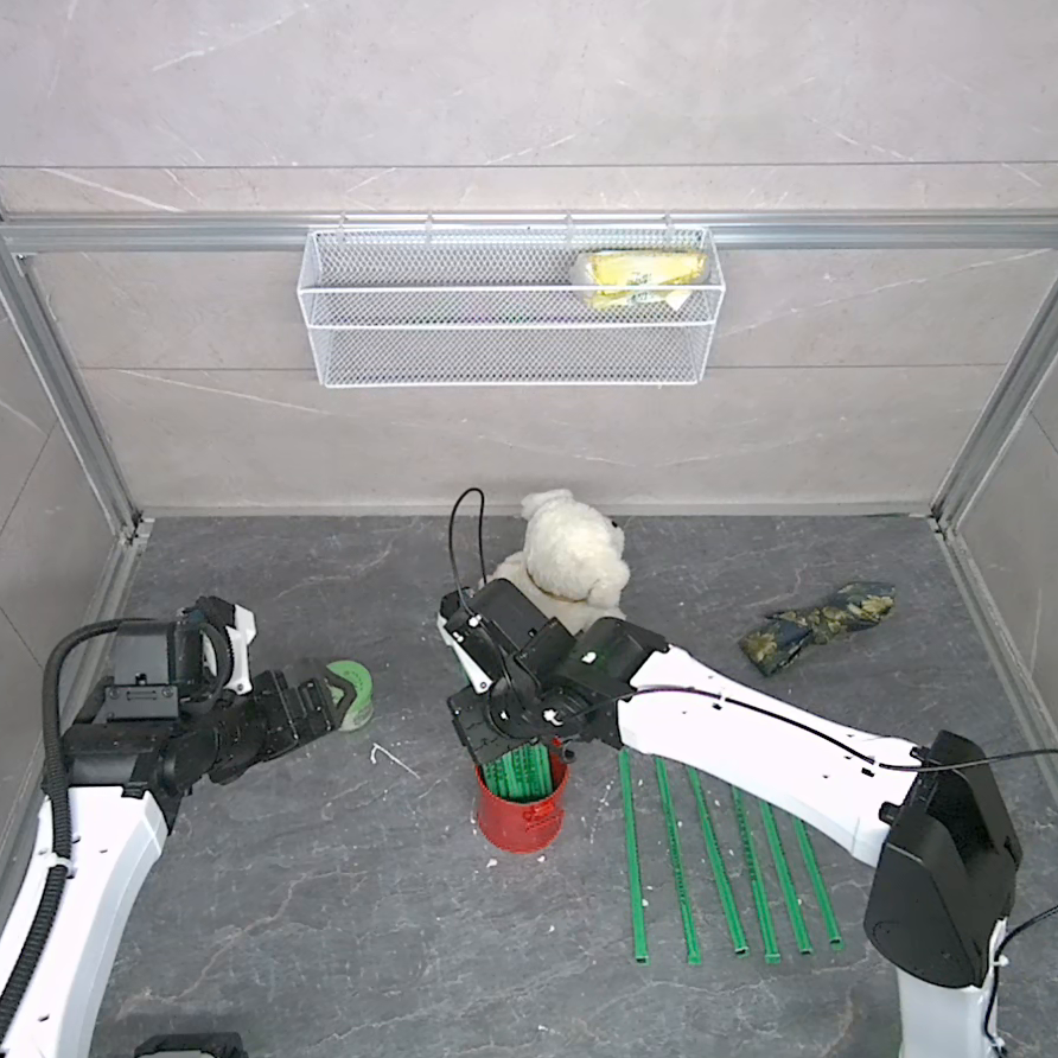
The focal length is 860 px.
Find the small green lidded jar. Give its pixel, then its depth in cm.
(354, 673), 100.2 cm
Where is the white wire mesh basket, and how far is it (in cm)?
(630, 305), 90.8 cm
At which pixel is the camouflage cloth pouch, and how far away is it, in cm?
(770, 648), 106.7 cm
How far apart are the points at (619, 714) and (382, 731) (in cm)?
48.8
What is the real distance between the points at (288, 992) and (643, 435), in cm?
79.6
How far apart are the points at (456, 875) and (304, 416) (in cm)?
61.9
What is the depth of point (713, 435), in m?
1.175
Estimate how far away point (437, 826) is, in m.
0.933
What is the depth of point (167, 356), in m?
1.079
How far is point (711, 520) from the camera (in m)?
1.230
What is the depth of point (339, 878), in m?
0.901
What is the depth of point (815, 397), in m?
1.120
